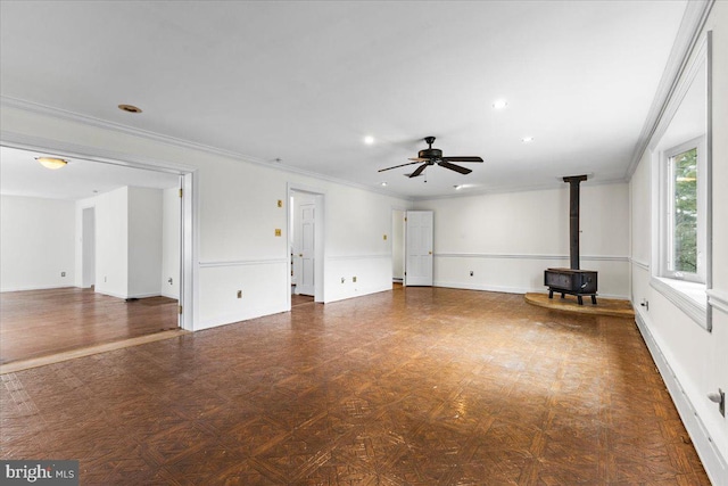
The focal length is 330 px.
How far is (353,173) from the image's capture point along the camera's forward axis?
20.6 ft

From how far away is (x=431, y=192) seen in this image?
8.61 metres

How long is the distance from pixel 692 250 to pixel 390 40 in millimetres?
3488

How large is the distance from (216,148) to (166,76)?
2.08 metres

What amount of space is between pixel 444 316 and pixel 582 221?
4287 millimetres

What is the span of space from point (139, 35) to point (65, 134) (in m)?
2.09

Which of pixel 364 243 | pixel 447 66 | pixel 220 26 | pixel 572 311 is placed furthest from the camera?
pixel 364 243

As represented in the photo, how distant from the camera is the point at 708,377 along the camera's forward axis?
6.20 feet

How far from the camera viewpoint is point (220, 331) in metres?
4.48

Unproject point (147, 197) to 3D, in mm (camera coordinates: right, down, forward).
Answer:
(-4985, -1047, 7578)

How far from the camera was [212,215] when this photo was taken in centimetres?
471

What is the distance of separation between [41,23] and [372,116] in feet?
8.27

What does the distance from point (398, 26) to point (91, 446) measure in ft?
10.2

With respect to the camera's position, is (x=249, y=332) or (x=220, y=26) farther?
(x=249, y=332)

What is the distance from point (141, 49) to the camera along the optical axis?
2.25 meters

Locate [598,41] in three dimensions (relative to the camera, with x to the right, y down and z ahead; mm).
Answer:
(1551, -1330, 2176)

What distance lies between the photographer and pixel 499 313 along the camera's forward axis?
5.62 meters

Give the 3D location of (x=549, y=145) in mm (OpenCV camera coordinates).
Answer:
(2536, -1334, 4492)

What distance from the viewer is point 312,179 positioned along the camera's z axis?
20.7ft

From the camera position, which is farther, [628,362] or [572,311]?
[572,311]

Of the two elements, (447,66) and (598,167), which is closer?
(447,66)

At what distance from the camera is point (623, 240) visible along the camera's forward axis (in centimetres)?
677

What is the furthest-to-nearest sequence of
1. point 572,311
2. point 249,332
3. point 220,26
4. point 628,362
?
1. point 572,311
2. point 249,332
3. point 628,362
4. point 220,26
